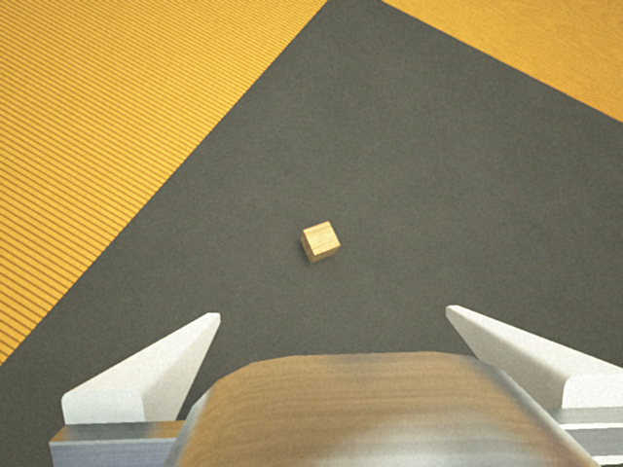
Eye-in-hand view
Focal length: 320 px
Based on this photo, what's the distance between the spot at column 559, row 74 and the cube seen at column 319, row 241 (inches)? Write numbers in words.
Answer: eighty-three inches
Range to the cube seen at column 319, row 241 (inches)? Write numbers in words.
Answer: twelve inches
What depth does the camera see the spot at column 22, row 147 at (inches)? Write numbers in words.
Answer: forty-five inches
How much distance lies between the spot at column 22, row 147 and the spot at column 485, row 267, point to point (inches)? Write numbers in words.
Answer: fifty-nine inches
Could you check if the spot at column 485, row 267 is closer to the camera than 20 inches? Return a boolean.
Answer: true
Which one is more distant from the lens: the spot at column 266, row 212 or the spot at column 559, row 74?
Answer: the spot at column 559, row 74
